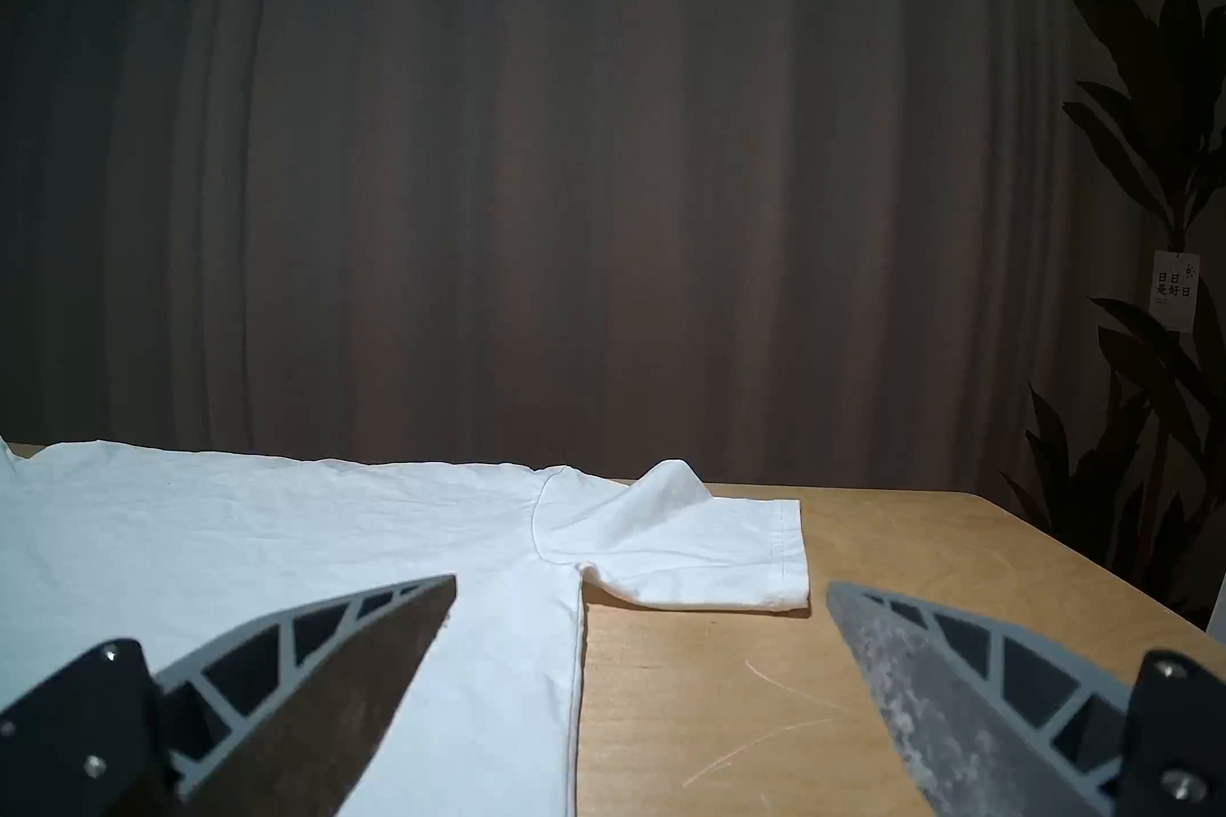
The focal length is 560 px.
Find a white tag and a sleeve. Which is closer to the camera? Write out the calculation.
White tag: pixel (1177, 272), depth: about 72.8 cm
Sleeve: pixel (657, 540), depth: about 35.7 cm
Depths: 35.7 < 72.8
Closer: sleeve
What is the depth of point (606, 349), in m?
1.03
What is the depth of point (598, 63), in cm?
93.0
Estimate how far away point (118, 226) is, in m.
0.93
